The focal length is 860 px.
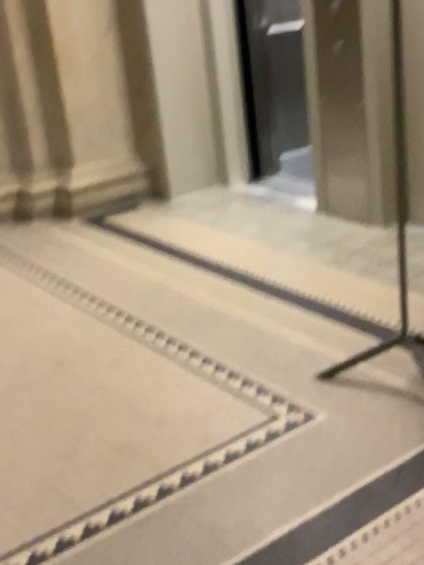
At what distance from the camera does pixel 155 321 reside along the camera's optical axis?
3.42 m

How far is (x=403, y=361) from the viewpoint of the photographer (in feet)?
9.57

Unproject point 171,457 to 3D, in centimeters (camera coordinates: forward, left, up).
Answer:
(256, 12, -51)

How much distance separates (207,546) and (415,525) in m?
0.52

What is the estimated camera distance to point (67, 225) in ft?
15.4

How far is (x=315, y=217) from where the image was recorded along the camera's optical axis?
4.36 meters

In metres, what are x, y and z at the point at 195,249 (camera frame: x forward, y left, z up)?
(4.11, 0.08, 0.16)

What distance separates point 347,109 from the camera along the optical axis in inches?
172

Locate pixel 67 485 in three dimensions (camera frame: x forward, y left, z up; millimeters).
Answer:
(2488, 409, -572)

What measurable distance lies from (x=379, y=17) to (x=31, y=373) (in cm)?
222

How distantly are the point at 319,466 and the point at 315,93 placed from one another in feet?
8.26

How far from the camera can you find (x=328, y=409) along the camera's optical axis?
271cm

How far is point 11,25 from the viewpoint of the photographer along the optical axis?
190 inches

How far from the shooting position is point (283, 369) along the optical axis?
297cm

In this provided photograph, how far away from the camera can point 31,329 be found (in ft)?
11.4
